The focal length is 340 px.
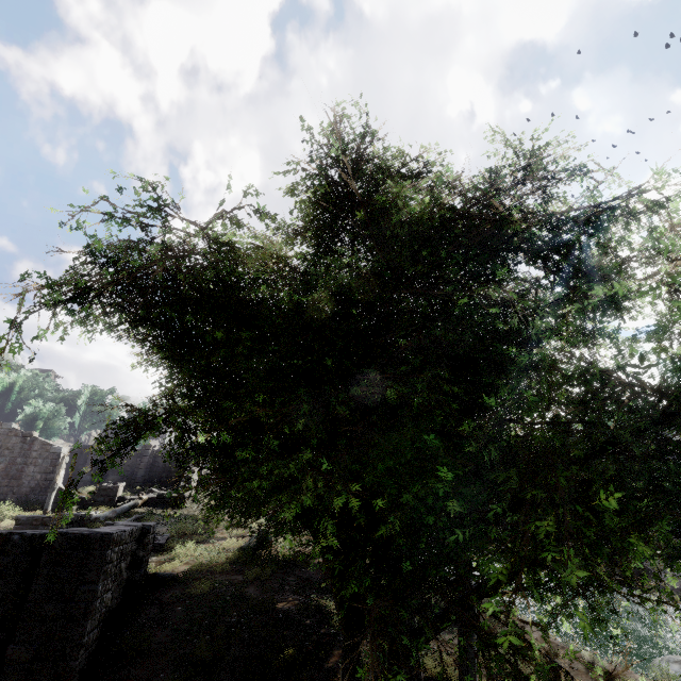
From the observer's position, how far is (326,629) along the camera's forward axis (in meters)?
9.48

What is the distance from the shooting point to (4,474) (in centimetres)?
2364

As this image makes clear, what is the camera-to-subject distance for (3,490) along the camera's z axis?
23.3m

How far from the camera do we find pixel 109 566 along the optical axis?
27.5 ft

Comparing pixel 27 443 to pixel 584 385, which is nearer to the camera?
pixel 584 385

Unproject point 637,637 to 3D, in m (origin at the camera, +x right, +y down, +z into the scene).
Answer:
(22.85, 22.85, 26.16)

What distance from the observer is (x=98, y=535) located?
8.17 meters

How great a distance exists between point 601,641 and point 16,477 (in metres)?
44.3

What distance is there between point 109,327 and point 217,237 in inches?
66.2

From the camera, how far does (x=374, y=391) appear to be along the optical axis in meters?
2.92

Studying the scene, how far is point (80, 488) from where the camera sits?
29.2 metres

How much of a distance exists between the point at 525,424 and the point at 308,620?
10.9 metres

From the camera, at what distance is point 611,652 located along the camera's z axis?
2347cm

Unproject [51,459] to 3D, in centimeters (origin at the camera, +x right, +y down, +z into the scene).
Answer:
(-2100, 862, 2475)

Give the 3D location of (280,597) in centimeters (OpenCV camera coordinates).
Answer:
(-199, 849, 1125)

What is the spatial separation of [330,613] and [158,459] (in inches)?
1207

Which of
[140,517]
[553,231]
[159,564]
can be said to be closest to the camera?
[553,231]

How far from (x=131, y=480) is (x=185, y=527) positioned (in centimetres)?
1887

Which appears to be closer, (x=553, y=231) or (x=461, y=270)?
(x=553, y=231)

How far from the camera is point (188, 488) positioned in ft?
13.5

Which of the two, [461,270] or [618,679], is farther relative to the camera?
[618,679]

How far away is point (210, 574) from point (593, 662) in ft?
41.9

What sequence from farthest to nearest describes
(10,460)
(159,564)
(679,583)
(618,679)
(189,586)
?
(679,583) → (10,460) → (159,564) → (189,586) → (618,679)
